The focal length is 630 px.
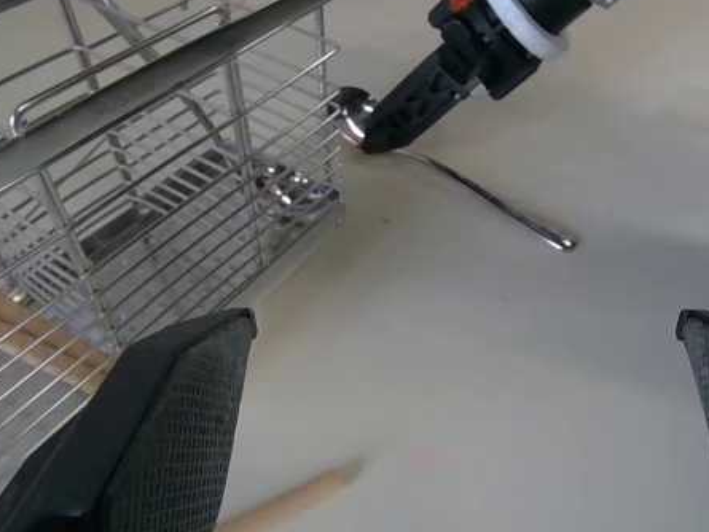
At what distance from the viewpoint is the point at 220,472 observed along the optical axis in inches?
3.44

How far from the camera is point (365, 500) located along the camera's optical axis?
9.32 inches

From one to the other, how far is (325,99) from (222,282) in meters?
0.10

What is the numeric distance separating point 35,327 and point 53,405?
4.0 centimetres

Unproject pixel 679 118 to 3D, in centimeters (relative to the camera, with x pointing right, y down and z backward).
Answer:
(21.8, -9.9, -40.9)

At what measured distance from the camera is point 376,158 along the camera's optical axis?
374 mm

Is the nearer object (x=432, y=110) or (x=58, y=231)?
(x=58, y=231)

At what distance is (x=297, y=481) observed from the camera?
24.2 centimetres

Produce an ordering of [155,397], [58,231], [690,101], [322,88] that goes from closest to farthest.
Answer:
1. [155,397]
2. [58,231]
3. [322,88]
4. [690,101]

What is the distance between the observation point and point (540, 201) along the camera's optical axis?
0.35m

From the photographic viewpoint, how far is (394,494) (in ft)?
0.78

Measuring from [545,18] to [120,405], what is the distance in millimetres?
284

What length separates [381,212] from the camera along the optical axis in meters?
0.34

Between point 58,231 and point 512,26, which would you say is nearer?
point 58,231

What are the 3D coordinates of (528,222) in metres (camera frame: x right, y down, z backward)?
(0.093, -0.023, -0.333)

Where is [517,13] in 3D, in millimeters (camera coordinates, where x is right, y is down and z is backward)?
(75, -117, -290)

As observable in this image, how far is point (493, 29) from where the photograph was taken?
0.990 feet

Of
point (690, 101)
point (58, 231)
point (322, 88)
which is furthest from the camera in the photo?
point (690, 101)

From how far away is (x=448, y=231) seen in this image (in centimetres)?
33.4

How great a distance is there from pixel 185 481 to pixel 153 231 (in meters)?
0.25

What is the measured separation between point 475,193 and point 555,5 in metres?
0.11

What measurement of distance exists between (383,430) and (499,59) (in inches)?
7.42

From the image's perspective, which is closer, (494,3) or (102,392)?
(102,392)
